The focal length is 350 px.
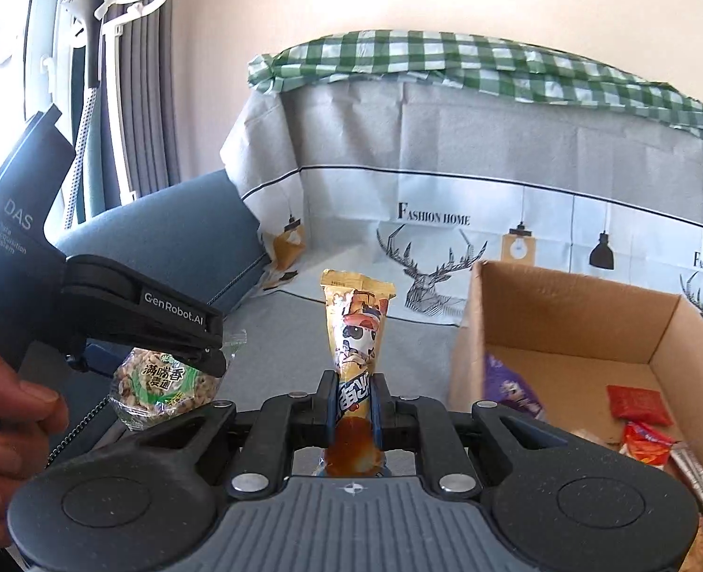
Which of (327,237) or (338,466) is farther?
(327,237)

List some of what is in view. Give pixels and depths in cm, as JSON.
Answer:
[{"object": "slim yellow snack packet", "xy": [358, 331], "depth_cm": 13.8}, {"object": "green checked cloth", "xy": [452, 62], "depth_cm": 49.2}, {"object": "red sachet", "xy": [637, 404], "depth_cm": 25.8}, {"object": "open cardboard box", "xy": [569, 322], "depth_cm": 34.0}, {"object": "purple packet", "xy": [513, 387], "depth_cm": 23.8}]

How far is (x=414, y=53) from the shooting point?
512 millimetres

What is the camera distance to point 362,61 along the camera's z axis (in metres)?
0.533

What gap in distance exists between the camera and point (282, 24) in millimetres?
676

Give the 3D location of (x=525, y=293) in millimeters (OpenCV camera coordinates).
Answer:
(184, 7, 342)

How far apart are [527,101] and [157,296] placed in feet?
1.949

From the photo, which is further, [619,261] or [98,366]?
[619,261]

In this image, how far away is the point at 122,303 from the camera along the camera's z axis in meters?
0.117

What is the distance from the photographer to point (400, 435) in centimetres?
8.6

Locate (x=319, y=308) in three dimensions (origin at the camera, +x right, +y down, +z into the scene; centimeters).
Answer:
(-4.5, 3.1, 48.8)

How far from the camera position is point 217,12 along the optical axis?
0.689m

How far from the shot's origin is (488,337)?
0.381m

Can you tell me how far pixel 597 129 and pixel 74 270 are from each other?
71.3 centimetres

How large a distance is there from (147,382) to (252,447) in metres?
0.183

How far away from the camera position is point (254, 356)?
15.69 inches

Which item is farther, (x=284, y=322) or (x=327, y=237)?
(x=327, y=237)

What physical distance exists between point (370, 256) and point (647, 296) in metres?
0.444
